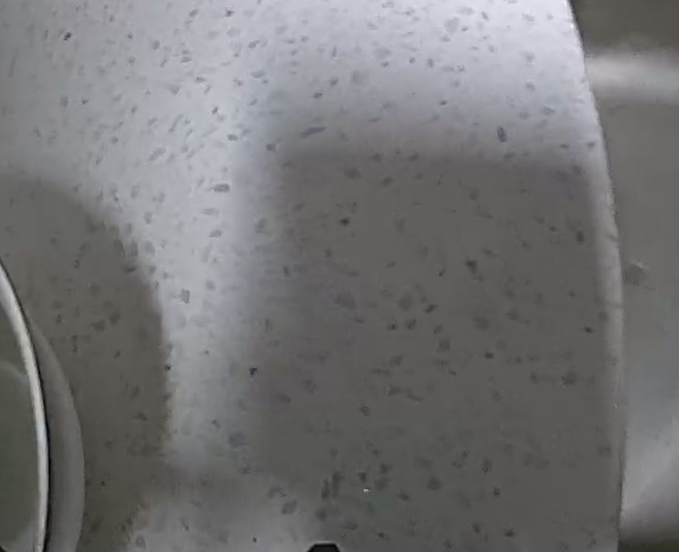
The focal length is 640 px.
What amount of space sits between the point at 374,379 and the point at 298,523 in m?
0.04

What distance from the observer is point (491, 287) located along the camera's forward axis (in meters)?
0.16

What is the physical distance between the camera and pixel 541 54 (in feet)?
0.59

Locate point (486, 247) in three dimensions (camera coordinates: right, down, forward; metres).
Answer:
(0.039, -0.008, 0.164)

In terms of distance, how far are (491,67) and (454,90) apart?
15 mm

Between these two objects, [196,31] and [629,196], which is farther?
[196,31]

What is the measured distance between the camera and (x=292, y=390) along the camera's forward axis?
0.16m

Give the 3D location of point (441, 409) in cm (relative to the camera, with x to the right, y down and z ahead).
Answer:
(2.6, 3.2, 15.3)

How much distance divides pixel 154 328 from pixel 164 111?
7.0 cm

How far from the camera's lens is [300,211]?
0.568 ft

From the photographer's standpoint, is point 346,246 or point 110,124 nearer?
point 346,246

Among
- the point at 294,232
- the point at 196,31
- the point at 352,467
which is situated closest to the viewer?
the point at 352,467

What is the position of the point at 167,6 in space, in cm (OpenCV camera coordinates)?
(-5.3, -9.6, 20.3)

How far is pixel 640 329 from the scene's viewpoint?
0.514 feet

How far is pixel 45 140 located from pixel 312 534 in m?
0.15

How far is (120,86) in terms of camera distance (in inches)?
7.69

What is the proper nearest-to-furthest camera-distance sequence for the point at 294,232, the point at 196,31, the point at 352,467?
the point at 352,467 → the point at 294,232 → the point at 196,31

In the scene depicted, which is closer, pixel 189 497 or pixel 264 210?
pixel 189 497

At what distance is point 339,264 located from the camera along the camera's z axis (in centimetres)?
16.7

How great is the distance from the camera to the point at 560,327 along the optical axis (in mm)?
156

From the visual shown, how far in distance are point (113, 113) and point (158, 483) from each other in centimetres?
11.8

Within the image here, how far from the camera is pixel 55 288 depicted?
176 millimetres

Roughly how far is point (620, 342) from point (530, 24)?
98mm
